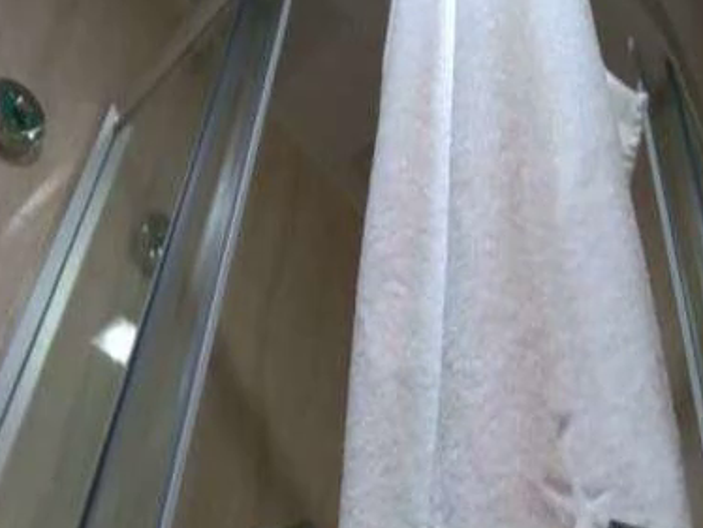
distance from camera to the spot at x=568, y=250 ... 42.8 cm.
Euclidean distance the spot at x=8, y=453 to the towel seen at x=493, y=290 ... 71.7 cm.
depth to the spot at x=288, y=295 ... 138.6 cm.
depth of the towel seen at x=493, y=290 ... 37.8 cm.
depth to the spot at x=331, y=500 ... 128.1 cm.
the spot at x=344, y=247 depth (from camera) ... 158.6 cm.
